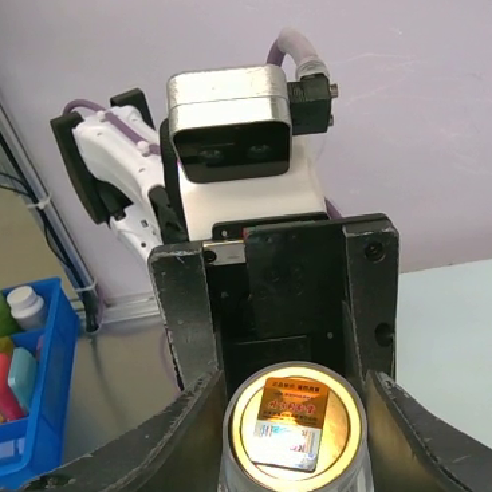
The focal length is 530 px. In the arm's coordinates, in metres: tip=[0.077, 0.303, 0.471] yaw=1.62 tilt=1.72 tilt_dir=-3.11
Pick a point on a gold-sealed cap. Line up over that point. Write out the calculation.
Gold-sealed cap: at (296, 425)
Going straight down, the gripper lands at: (294, 384)
Gap right in the image ≈ 0.000 m
Gap up in the image ≈ -0.012 m
Image right, in the arm's axes = (cos(yaw), sin(yaw)) = (cos(1.62), sin(1.62)) = (-0.049, 0.999)
Image up, in the arm's axes = (-sin(yaw), cos(yaw)) = (-0.999, -0.049)
Move = gap right × image right + gap up × image up = 0.000 × (-0.049, 0.999) + (-0.012) × (-0.999, -0.049) = (0.012, 0.001) m
Target = tip + move = (0.077, 0.303) + (0.012, 0.001) = (0.089, 0.304) m
Distance to move = √(0.012² + 0.001²) = 0.012 m
Already lined up (within 0.02 m)? 0.012 < 0.02, so yes
